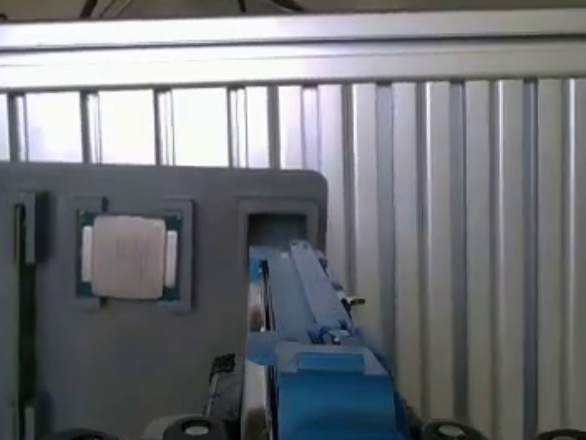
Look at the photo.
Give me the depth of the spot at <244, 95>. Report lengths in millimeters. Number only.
349
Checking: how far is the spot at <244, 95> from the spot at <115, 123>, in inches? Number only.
2.8
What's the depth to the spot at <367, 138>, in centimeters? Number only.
35.7
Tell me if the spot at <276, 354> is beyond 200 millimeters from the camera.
no
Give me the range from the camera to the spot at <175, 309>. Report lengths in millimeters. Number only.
339
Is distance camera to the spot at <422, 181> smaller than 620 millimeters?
yes
